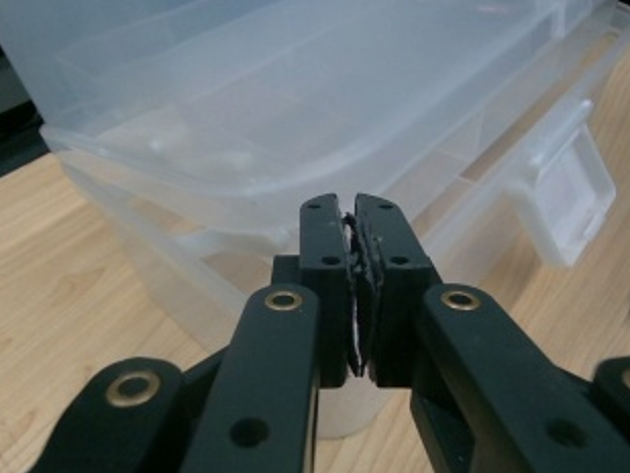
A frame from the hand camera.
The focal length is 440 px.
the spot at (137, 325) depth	26.3 cm
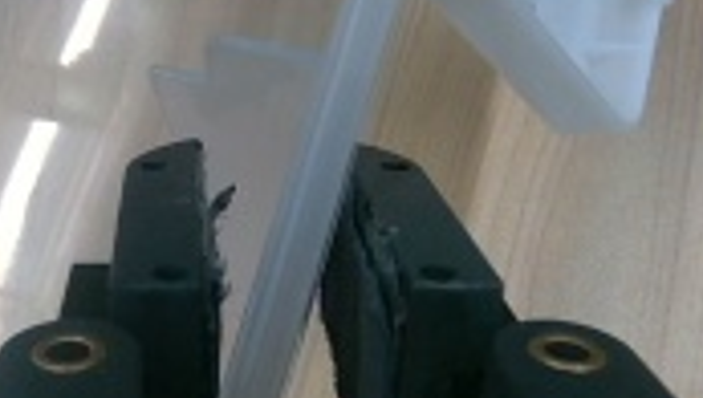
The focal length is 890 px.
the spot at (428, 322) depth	7.9 cm
